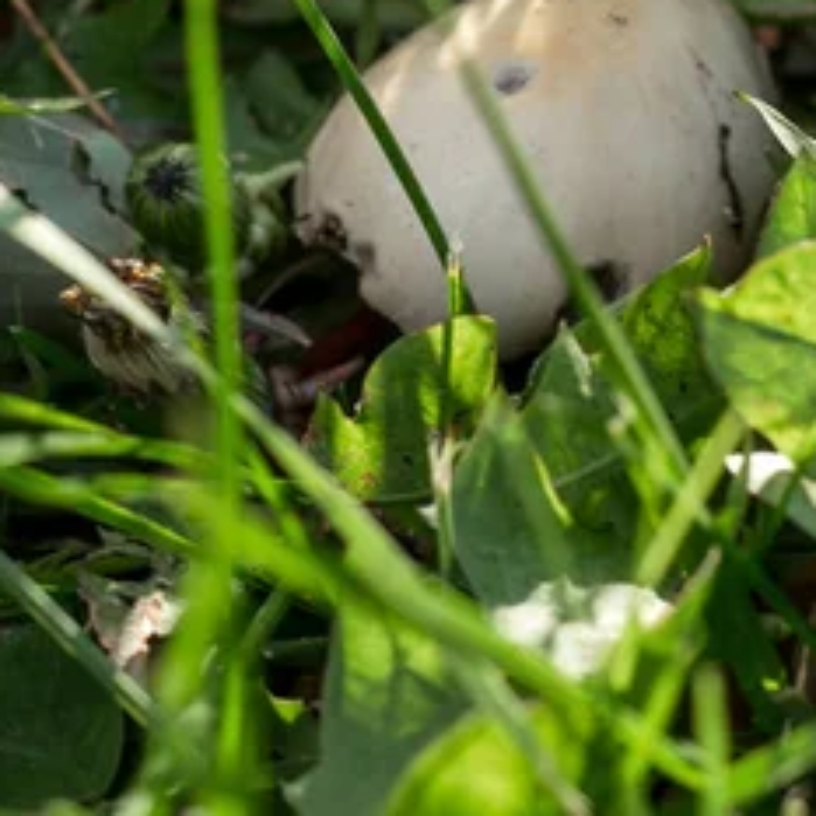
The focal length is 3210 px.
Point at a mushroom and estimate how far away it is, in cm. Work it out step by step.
Location: (579, 131)
Opposite edges: (302, 236), (765, 68)
Span in the image = sqrt((765 - 302)^2 + (236 - 68)^2) = 493 px
Actual span ≈ 4.7 cm
Depth = focal length * actual span / span in the image = 3210 * 4.7 / 493 = 30.6 cm
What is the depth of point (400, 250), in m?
0.306
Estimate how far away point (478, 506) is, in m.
0.268
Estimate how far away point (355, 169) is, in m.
0.308
